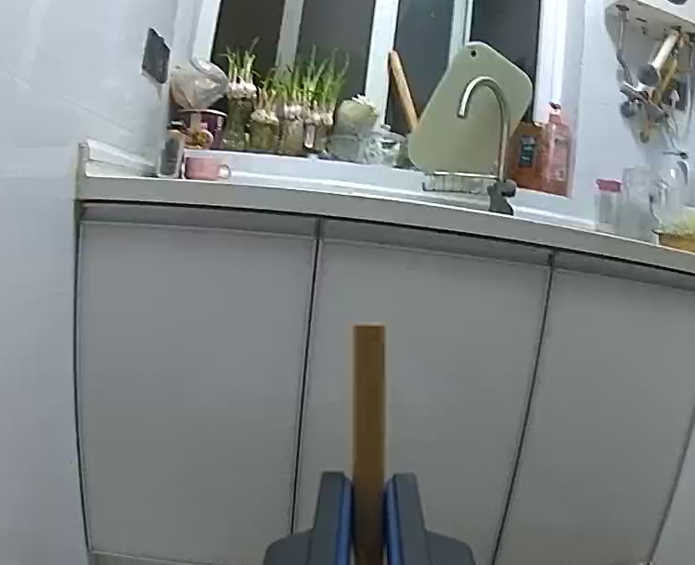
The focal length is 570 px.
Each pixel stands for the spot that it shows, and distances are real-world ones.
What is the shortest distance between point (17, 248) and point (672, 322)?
1.102 meters

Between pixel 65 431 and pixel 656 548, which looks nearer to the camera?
pixel 65 431

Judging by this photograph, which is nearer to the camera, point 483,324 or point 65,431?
point 65,431

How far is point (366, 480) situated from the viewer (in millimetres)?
109

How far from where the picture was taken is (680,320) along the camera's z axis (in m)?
0.981

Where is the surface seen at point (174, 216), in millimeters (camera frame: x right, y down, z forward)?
(-269, -107, 865)

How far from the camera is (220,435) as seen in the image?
0.910 m

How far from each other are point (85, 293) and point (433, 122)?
0.809 m

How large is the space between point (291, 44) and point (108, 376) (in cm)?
109.0

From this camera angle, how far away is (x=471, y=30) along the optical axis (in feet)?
5.189

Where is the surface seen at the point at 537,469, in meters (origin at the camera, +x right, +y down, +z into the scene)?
(0.355, 0.344, 0.983)

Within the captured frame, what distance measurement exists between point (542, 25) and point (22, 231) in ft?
4.946

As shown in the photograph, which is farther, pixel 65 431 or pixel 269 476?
pixel 269 476

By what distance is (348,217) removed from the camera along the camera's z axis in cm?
87.6

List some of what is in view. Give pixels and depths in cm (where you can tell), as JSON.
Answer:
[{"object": "sink tap", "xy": [500, 201]}, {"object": "wooden chopstick", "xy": [366, 414], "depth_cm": 10.8}]

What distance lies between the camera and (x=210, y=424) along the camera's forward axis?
2.971 feet

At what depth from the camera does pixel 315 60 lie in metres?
1.543

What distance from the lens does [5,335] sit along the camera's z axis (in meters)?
0.610
